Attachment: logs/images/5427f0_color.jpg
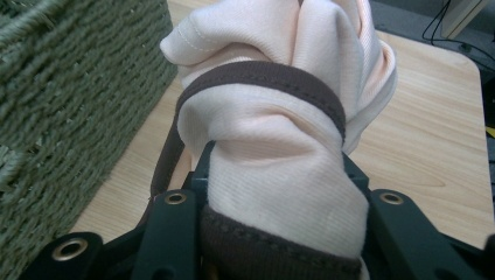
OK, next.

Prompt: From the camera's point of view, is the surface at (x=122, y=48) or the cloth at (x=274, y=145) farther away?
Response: the surface at (x=122, y=48)

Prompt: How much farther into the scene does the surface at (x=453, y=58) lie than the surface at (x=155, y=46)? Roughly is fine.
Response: 0.08 meters

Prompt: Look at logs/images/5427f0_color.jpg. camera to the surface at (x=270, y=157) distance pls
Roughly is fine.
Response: 0.07 meters

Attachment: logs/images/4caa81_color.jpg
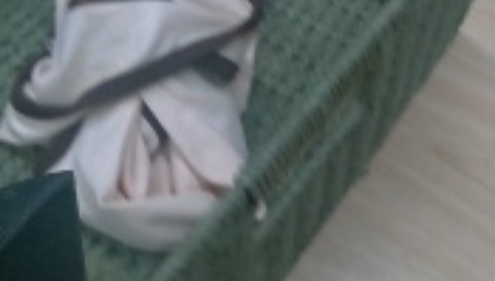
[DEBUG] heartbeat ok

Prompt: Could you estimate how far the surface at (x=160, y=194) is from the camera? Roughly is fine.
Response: 0.29 meters

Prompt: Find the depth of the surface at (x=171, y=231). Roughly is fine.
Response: 0.27 meters

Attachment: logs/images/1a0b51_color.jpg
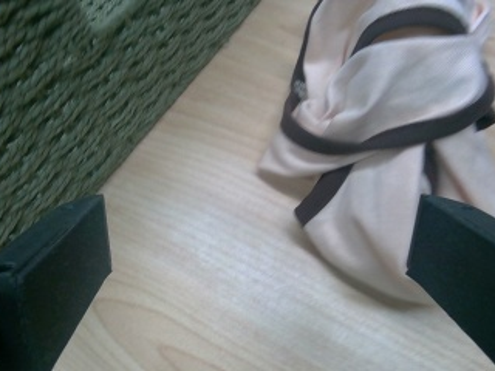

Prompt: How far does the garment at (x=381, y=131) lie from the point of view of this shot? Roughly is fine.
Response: 0.15 meters

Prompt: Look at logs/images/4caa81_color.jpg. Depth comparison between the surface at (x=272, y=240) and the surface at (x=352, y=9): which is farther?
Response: the surface at (x=352, y=9)

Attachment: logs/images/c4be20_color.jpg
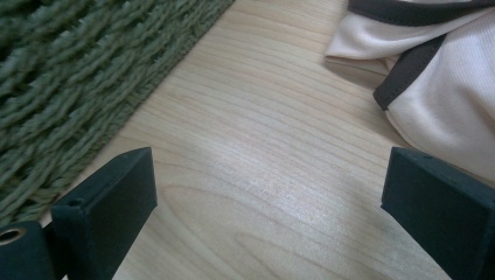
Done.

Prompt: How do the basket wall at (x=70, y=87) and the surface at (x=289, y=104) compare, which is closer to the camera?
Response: the basket wall at (x=70, y=87)

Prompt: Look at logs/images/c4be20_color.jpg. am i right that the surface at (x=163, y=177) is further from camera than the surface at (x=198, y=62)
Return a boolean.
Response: false

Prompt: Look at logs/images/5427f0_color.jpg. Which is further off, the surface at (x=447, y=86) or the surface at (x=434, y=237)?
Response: the surface at (x=447, y=86)

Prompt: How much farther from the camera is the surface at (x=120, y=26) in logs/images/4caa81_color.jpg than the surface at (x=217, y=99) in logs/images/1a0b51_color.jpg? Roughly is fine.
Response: 0.07 meters

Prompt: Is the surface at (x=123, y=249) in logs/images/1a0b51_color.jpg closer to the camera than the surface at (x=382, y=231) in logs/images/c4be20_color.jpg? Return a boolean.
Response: false

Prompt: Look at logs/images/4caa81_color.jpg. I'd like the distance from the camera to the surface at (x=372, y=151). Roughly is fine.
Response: 0.32 meters

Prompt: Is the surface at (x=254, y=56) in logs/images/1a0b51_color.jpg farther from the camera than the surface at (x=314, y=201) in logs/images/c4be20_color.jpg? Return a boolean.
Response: true

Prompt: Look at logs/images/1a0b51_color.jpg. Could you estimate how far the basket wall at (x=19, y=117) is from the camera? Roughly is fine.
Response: 0.12 meters

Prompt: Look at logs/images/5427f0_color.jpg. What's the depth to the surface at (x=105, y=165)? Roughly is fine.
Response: 0.20 meters

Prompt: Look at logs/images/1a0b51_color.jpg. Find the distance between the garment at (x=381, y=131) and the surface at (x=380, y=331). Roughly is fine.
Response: 0.09 meters

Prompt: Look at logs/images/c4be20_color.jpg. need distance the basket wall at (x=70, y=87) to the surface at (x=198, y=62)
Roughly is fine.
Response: 0.07 meters

